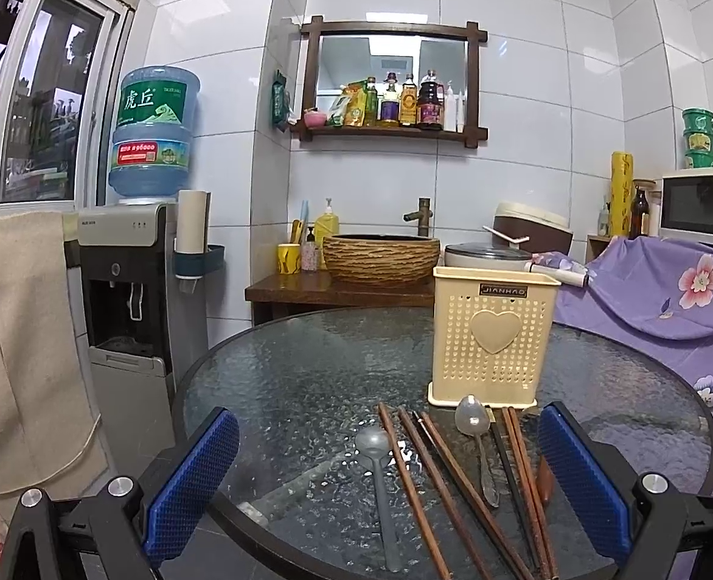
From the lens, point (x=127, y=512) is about 6.2 cm away.
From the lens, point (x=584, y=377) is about 47.3 cm away.
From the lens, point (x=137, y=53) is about 97.7 cm away.
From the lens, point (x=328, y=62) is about 136.3 cm away.
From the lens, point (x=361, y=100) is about 129.6 cm away.
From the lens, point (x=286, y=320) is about 75.6 cm away.
